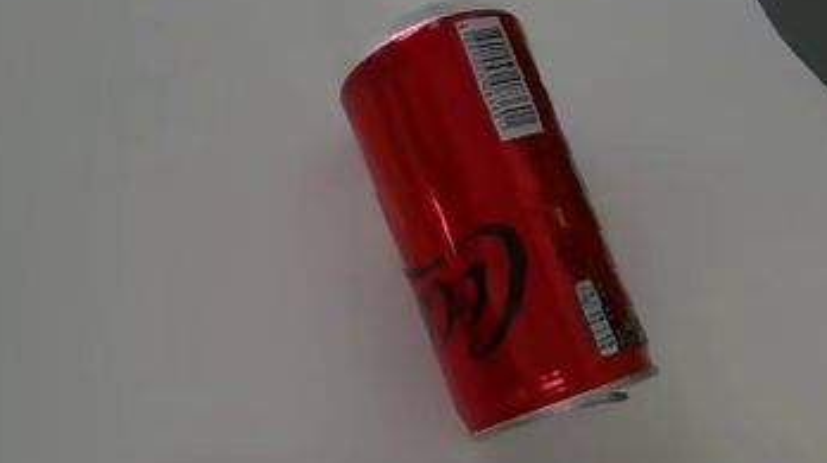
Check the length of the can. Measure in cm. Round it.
Around 10 cm, longest side.
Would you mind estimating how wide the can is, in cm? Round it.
Approximately 5 cm.
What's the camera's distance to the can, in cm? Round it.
22 cm, roughly.
